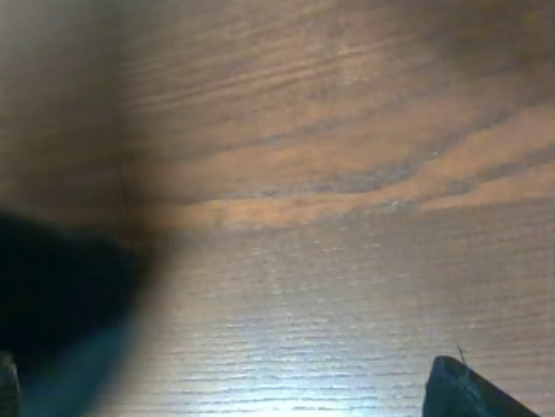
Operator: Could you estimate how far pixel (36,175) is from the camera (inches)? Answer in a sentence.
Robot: The range from the camera to pixel (36,175) is 13.5 in.
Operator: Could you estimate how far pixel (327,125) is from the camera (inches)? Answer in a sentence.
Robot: The range from the camera to pixel (327,125) is 11.5 in.
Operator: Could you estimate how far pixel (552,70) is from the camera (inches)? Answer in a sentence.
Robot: The range from the camera to pixel (552,70) is 10.5 in.
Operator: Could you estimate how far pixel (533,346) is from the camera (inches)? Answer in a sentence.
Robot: The range from the camera to pixel (533,346) is 10.2 in.
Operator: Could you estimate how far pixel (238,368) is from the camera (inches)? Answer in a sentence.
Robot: The range from the camera to pixel (238,368) is 11.6 in.
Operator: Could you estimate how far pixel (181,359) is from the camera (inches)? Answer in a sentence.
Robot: The range from the camera to pixel (181,359) is 12.0 in.
